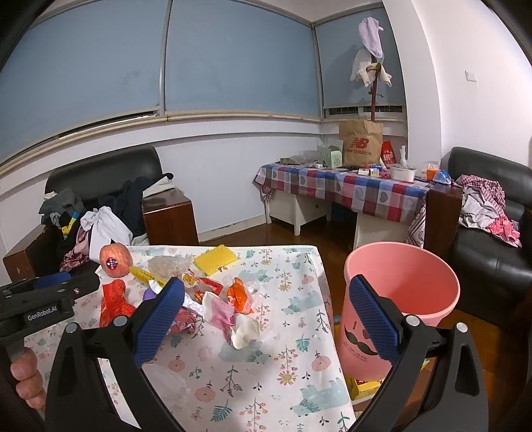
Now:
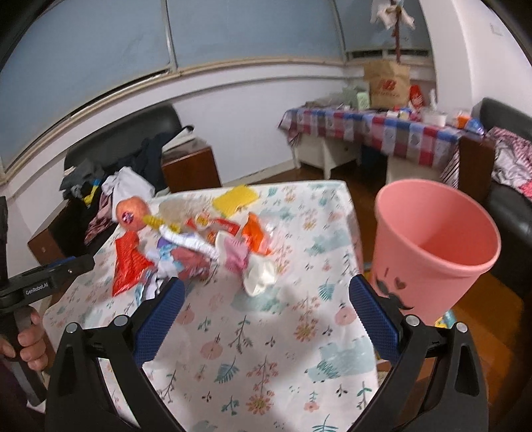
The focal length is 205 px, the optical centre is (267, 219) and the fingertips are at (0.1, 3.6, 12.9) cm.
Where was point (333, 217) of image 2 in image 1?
[307, 279]
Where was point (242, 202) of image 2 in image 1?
[222, 263]
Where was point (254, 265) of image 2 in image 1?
[241, 324]
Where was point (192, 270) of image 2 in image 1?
[182, 325]
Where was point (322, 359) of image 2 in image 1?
[303, 398]
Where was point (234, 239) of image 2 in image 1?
[221, 299]
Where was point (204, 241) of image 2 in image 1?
[192, 299]
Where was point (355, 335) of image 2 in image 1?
[330, 378]
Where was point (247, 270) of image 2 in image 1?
[235, 328]
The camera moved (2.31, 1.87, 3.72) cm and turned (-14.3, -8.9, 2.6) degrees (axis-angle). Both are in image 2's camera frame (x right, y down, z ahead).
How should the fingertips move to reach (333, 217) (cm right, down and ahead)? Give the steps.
In image 1: (307, 279)
Lens distortion: small
Corrected for the turn = (307, 279) rotated by (14.3, 8.9, -2.6) degrees = (341, 225)
Parallax in x = 341 − 333 = 8 px, too small to triangulate
Estimated depth ≈ 30.7 cm
Right of the camera ≈ 10.4 cm
Down from the camera ≈ -0.4 cm
From the fingertips = (right, down, depth) − fingertips = (10.4, -0.4, 30.7) − (0.1, 3.6, 12.9) = (10.3, -4.0, 17.8) cm
Between the fingers? no
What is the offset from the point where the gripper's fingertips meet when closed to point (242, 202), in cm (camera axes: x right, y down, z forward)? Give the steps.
In image 1: (222, 263)
Lens distortion: too large to triangulate
Estimated depth ≈ 37.7 cm
Right of the camera = (x − centre x) × depth / focal length = (242 − 267) × 37.7 / 205 = -4.6 cm
Down from the camera = (y − centre y) × depth / focal length = (202 − 219) × 37.7 / 205 = -3.1 cm
From the fingertips = (right, down, depth) − fingertips = (-4.6, -3.1, 37.7) − (0.1, 3.6, 12.9) = (-4.7, -6.7, 24.8) cm
Between the fingers? no
